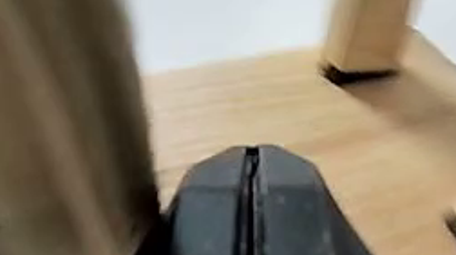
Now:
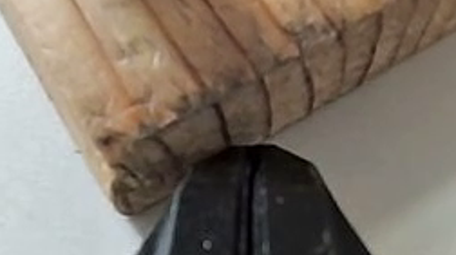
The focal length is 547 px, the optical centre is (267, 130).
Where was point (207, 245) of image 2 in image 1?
on the gripper
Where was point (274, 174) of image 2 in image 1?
on the gripper
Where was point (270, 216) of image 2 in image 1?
on the gripper
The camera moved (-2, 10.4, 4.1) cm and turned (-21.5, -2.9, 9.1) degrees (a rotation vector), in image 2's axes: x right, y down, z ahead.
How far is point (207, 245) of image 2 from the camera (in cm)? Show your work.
In image 1: it moves with the camera, so can't triangulate
Depth by eye ≈ 6.6 cm
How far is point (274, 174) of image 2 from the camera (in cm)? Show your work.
In image 1: it moves with the camera, so can't triangulate
Depth by eye ≈ 7.7 cm
